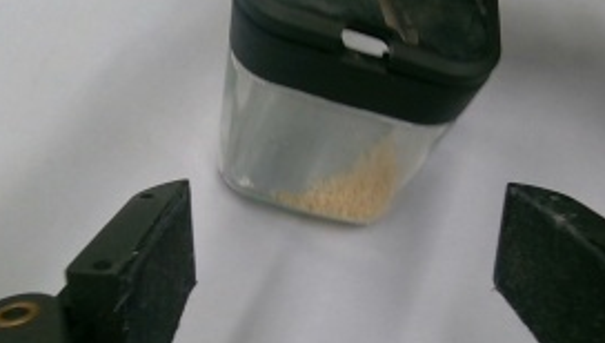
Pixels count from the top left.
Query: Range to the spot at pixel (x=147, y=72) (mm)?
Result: 215
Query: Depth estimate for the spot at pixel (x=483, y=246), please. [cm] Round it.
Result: 20
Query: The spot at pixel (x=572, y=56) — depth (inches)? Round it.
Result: 11
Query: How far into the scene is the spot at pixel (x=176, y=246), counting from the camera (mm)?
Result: 91
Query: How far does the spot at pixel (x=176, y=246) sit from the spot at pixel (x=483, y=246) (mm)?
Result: 152
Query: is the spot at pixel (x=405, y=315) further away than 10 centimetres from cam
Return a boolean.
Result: true
